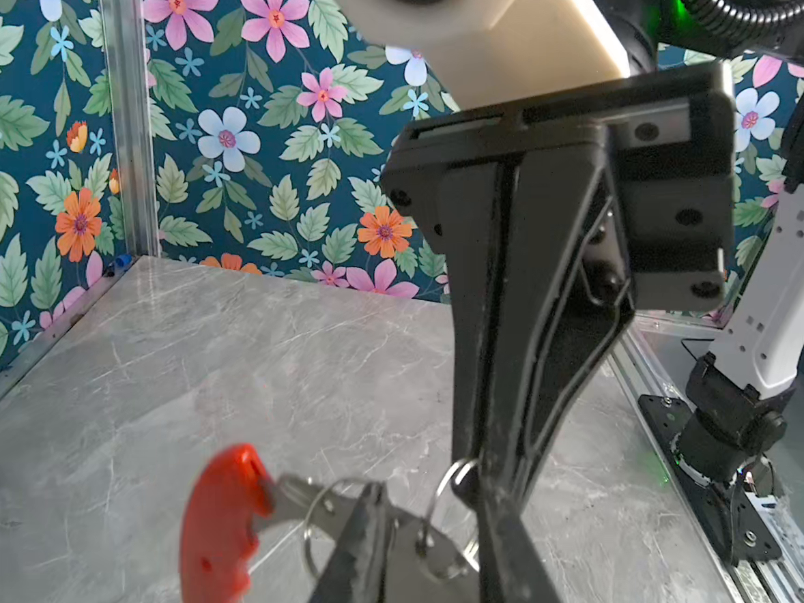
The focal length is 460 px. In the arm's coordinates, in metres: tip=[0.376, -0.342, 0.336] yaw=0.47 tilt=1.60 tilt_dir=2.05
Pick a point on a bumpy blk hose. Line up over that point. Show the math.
Bumpy blk hose: pixel (738, 22)
Where the gripper would land: below the picture
Error right in the picture: about 0.107 m
Error up in the picture: about 0.131 m
Picture right, in the arm's axes = (cos(yaw), sin(yaw)) = (cos(0.47), sin(0.47)) = (0.892, 0.453)
Picture up, in the arm's axes = (-sin(yaw), cos(yaw)) = (-0.453, 0.892)
Move = error right * picture right + error up * picture up = 0.107 * (0.892, 0.453) + 0.131 * (-0.453, 0.892) = (0.036, 0.165) m
Target = tip + move = (0.376, -0.342) + (0.036, 0.165) = (0.412, -0.177) m
Distance to move = sqrt(0.036^2 + 0.165^2) = 0.169 m
Lined up before moving (within 0.02 m)? 0.169 >= 0.02, so no
